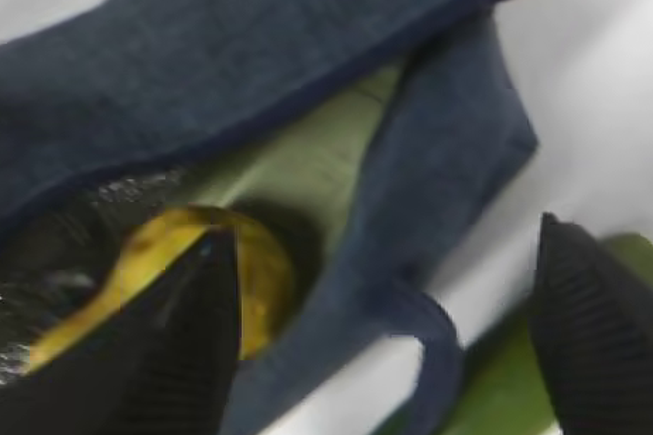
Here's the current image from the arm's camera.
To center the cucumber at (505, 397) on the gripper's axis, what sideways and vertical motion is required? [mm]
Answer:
47 millimetres right / 135 millimetres down
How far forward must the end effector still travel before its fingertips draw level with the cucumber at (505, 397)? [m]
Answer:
~0.104 metres
